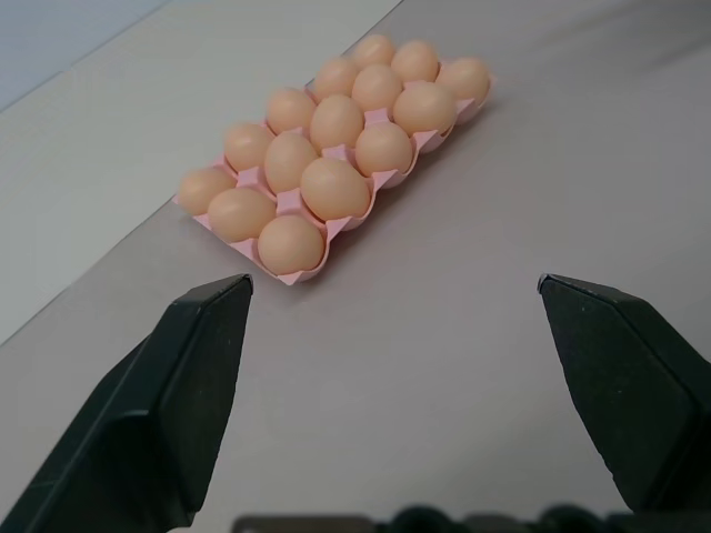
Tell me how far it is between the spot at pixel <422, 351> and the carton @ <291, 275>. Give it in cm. 8.7
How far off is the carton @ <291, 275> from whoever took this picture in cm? 25.8
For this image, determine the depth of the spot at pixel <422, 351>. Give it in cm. 23.5
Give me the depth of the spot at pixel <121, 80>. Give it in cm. 52.2
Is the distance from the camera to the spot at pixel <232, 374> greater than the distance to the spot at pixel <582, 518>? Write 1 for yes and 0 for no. 1
